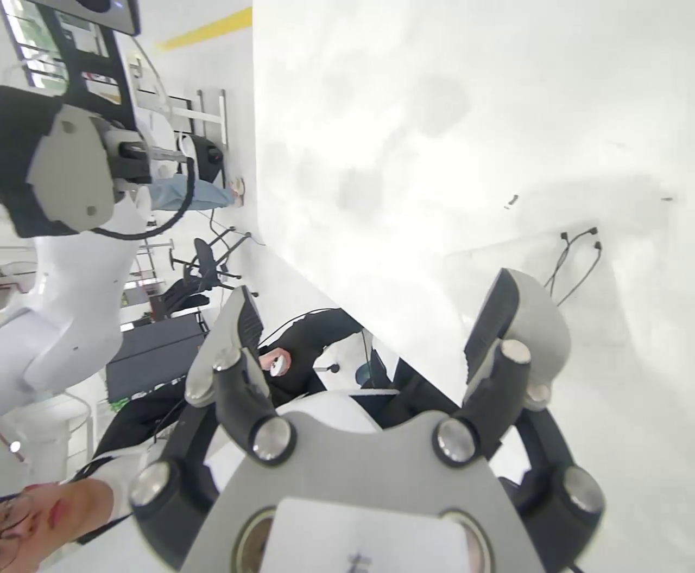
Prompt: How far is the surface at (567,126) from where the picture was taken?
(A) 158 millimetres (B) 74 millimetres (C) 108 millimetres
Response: (A)

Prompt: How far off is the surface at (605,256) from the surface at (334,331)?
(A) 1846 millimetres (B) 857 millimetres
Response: (B)

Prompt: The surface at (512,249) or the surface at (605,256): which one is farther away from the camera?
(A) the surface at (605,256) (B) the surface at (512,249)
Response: (B)

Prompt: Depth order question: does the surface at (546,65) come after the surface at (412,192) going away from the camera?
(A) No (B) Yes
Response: (A)

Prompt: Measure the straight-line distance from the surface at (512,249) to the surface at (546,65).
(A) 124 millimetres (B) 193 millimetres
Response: (A)

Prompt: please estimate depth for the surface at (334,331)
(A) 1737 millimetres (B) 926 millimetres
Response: (B)

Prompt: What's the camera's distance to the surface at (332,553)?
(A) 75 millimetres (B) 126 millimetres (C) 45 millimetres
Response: (C)

